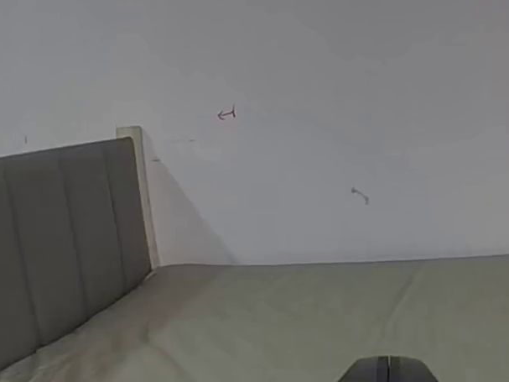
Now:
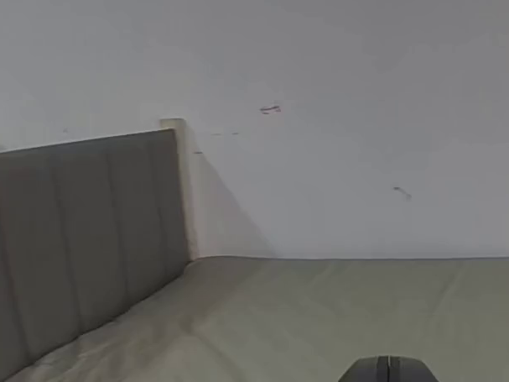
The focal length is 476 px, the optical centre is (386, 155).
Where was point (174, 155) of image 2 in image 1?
[132, 164]
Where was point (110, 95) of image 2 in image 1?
[67, 104]
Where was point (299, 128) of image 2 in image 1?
[255, 132]
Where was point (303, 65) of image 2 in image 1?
[257, 69]
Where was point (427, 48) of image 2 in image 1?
[381, 49]
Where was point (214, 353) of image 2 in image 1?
[169, 363]
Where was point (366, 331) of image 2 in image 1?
[322, 336]
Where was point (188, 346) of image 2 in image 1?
[144, 356]
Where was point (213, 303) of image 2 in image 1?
[171, 312]
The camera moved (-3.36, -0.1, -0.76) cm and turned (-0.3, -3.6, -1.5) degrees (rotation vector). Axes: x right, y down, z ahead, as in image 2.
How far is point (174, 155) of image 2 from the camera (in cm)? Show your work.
In image 1: (132, 164)
Lens distortion: too large to triangulate
Depth ≈ 115.6 cm
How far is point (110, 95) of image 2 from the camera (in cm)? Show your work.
In image 1: (67, 104)
Lens distortion: too large to triangulate
Depth ≈ 125.6 cm
